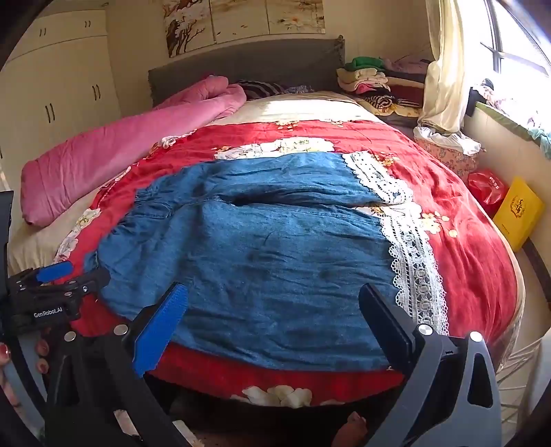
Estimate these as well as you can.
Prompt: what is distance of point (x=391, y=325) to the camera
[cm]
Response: 7.1 centimetres

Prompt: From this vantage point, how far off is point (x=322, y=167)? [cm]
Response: 37.7 centimetres

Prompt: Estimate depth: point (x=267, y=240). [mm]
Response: 251 millimetres

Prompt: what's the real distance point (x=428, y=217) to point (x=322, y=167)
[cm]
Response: 21.0 centimetres

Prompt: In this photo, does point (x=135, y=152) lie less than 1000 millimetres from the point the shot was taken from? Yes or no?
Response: yes

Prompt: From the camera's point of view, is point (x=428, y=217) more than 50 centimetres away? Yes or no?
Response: no

